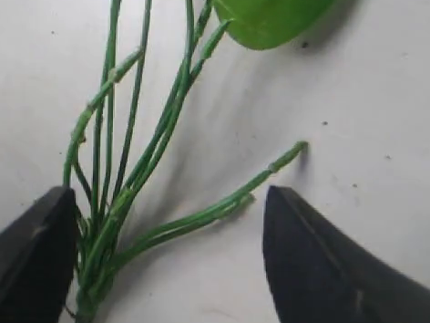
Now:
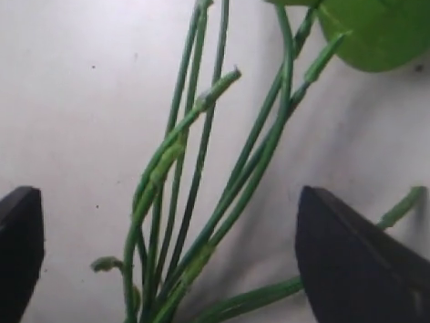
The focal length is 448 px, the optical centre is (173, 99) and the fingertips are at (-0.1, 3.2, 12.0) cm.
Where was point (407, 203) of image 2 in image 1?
[291, 155]
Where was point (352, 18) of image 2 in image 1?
[239, 6]
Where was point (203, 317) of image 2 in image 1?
[139, 241]
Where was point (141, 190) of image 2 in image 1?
[73, 148]
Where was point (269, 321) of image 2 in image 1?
[192, 245]
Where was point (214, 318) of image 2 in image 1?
[147, 243]
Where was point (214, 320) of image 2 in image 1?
[149, 243]
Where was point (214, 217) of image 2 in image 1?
[137, 168]
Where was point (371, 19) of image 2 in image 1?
[254, 7]
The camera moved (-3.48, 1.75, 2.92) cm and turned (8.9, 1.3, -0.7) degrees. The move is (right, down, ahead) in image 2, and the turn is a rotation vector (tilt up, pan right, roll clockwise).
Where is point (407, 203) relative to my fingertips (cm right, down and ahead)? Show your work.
In image 1: (291, 155)
Lens distortion: small
Corrected for the turn = (291, 155) rotated by (-8.9, -1.3, 0.7) degrees = (283, 229)
Parallax in x = 283 - 407 = -124 px
Pixels from centre = 283 - 173 = 110 px
Depth = (focal length * move right - pixels from centre * move ahead) / parallax = (448 * (-3.48) - 110 * 2.92) / (-124) = (-1559.04 - 321.2) / (-124) = -1880.24 / (-124) = 15.2 cm
Right of the camera = (x - centre x) * depth / focal length = (407 - 173) * 15.2 / 448 = 7.9 cm
Down from the camera = (y - centre y) * depth / focal length = (203 - 99) * 15.2 / 448 = 3.5 cm
Offset = (right, down, depth) - fingertips = (7.9, 3.5, 15.2) - (-0.1, 3.2, 12.0) = (8.0, 0.3, 3.2) cm
Between the fingers? no
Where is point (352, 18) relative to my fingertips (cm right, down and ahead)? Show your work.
In image 1: (239, 6)
Lens distortion: small
Corrected for the turn = (239, 6) rotated by (-8.9, -1.3, 0.7) degrees = (228, 78)
Parallax in x = 228 - 352 = -124 px
Pixels from centre = 228 - 173 = 55 px
Depth = (focal length * move right - pixels from centre * move ahead) / parallax = (448 * (-3.48) - 55 * 2.92) / (-124) = (-1559.04 - 160.6) / (-124) = -1719.64 / (-124) = 13.9 cm
Right of the camera = (x - centre x) * depth / focal length = (352 - 173) * 13.9 / 448 = 5.6 cm
Down from the camera = (y - centre y) * depth / focal length = (18 - 99) * 13.9 / 448 = -2.5 cm
Offset = (right, down, depth) - fingertips = (5.6, -2.5, 13.9) - (-0.1, 3.2, 12.0) = (5.7, -5.7, 1.9) cm
Between the fingers? no
